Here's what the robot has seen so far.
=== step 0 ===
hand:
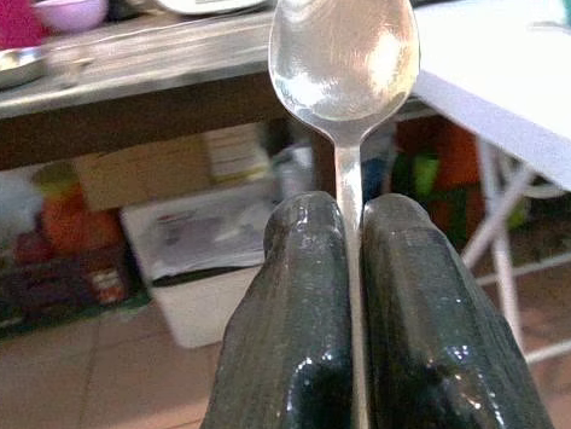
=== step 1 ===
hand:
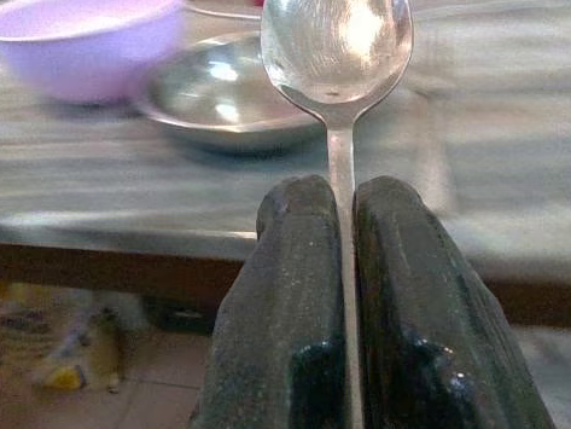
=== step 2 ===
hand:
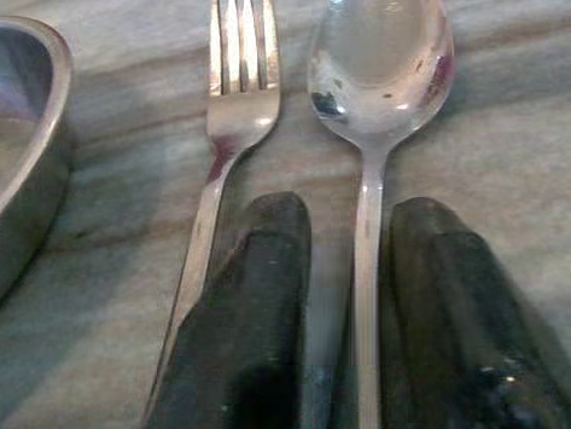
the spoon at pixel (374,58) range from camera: 12.5 centimetres
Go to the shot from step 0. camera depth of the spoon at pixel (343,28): 12.0 centimetres
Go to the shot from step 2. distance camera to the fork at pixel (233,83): 14.0 centimetres
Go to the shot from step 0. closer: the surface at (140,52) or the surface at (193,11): The surface at (140,52)
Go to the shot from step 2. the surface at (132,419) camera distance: 9.0 centimetres
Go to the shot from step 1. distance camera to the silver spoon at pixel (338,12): 12.1 centimetres
